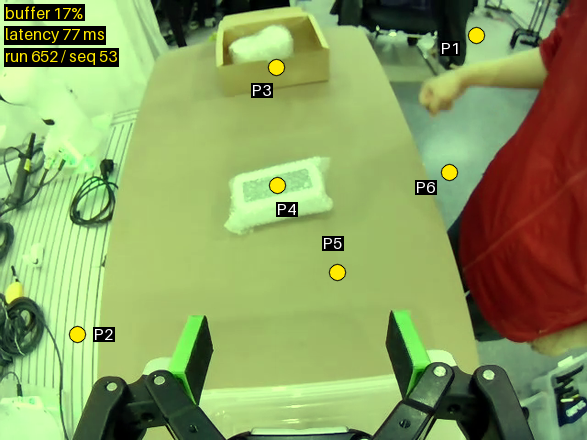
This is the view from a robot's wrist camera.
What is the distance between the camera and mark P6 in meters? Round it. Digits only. 1.67
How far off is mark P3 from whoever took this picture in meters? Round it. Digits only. 0.66
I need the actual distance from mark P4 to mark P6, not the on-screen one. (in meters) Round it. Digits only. 1.47
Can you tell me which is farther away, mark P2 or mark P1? mark P1
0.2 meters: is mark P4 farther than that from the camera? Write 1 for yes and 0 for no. 1
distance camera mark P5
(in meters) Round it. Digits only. 0.50
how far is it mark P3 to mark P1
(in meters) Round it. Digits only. 2.83
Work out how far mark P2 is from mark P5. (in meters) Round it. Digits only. 0.58
